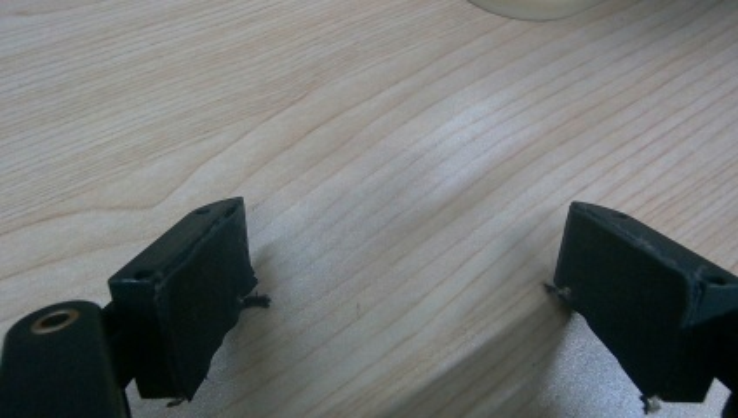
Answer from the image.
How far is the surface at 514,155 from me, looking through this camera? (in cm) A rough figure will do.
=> 12 centimetres.
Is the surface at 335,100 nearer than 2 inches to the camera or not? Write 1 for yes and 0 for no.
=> 0
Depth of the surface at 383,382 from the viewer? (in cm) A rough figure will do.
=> 9 centimetres.
